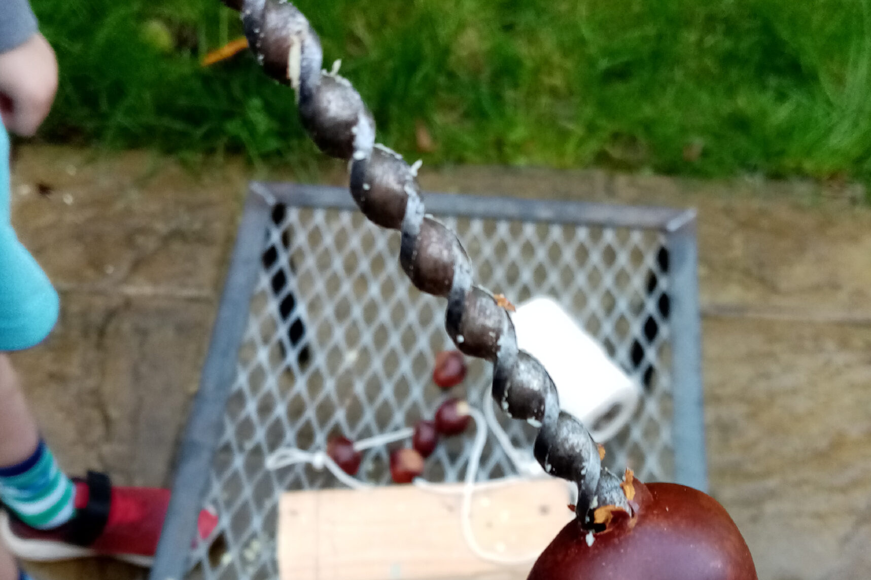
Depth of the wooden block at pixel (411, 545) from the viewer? 88.8 cm
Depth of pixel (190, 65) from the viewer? 134.1 cm
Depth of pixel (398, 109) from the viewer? 132.6 cm
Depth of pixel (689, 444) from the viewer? 86.6 cm
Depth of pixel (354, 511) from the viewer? 89.7 cm
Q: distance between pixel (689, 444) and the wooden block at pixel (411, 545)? 18.9 cm
